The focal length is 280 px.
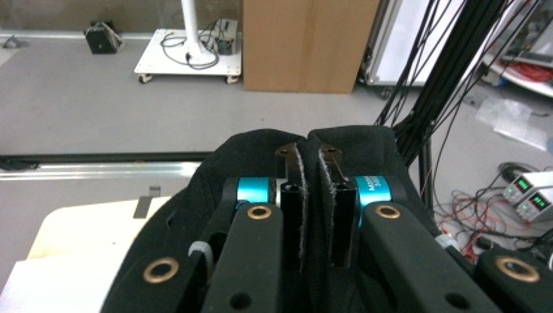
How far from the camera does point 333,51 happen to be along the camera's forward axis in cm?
173.0

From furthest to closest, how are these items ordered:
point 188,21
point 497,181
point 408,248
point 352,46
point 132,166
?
point 188,21 → point 352,46 → point 497,181 → point 132,166 → point 408,248

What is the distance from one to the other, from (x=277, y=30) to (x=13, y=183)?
1.477 metres

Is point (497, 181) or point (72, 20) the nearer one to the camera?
point (497, 181)

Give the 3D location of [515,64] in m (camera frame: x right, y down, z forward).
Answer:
(1.811, -0.693, 2.129)

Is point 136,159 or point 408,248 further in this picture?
point 136,159

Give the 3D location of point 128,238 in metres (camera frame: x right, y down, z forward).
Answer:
(-0.229, 0.127, 0.435)

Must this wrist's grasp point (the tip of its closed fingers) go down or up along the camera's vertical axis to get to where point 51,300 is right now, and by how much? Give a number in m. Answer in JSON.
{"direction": "down", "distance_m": 0.179}

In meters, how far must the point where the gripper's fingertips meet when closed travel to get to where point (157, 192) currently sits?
0.473

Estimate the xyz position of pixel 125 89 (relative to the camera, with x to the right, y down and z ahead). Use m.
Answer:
(-0.945, -0.419, 1.769)

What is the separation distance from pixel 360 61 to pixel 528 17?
1.471 meters

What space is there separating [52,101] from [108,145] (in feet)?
1.878

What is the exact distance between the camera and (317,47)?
170.7 cm

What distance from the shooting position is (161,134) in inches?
59.16

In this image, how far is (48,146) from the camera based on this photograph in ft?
4.547

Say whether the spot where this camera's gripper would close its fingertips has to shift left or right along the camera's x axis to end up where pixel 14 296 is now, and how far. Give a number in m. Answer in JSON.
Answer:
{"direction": "left", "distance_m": 0.342}

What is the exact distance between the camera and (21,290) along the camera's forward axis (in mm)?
367

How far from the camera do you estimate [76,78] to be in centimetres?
181.4

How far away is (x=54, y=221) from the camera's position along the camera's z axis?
0.454 meters

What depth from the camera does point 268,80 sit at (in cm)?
184.4

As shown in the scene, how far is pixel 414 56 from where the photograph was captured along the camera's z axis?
948 millimetres

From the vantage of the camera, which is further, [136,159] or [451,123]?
[451,123]

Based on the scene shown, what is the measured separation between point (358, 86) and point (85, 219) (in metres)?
1.873

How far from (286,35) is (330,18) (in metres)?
0.265

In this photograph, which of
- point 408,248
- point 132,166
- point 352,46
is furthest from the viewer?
point 352,46

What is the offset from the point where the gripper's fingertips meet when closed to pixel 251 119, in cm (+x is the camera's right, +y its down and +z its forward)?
(-15.6, -22.0, 153.9)

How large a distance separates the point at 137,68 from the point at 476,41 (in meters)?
1.806
